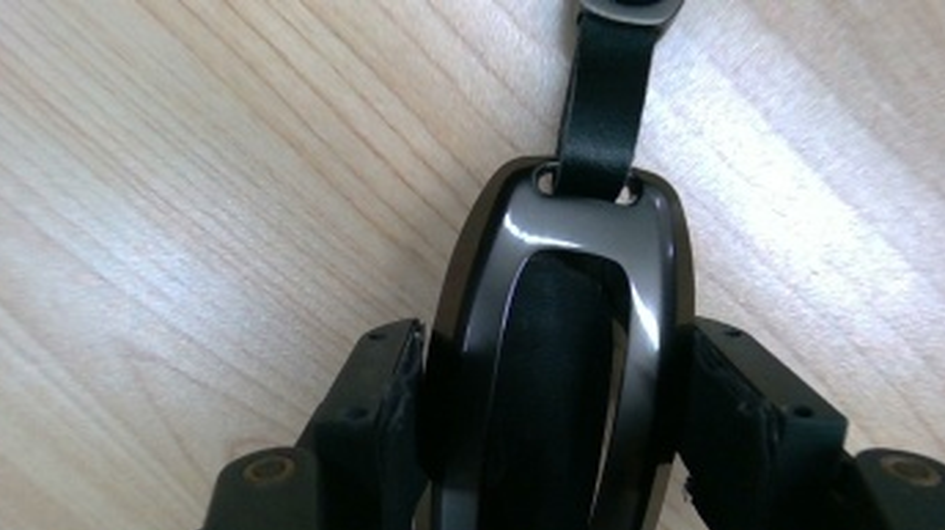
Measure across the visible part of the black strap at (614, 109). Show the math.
True size ~ 1.0 cm
Endpoints: (568, 101), (641, 115)
Size in the image = sqrt((641 - 568)**2 + (115 - 101)**2) = 74 px
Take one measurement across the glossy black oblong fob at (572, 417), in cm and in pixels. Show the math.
True size ~ 3.6 cm
Endpoints: (424, 398), (677, 431)
Size in the image = sqrt((677 - 424)**2 + (431 - 398)**2) = 255 px
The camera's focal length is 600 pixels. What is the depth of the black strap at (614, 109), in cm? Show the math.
Distance from the camera = focal length * true size / size in the image = 600 * 1.0 / 74 = 8.1 cm
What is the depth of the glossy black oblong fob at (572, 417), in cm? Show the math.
Distance from the camera = focal length * true size / size in the image = 600 * 3.6 / 255 = 8.5 cm
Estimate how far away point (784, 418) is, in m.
0.07
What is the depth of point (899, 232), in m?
0.11
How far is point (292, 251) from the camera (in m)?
0.12
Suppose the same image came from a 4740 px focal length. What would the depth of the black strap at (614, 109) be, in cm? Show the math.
Distance from the camera = focal length * true size / size in the image = 4740 * 1.0 / 74 = 64.1 cm
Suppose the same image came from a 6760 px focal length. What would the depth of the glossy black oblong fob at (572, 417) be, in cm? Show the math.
Distance from the camera = focal length * true size / size in the image = 6760 * 3.6 / 255 = 95.4 cm
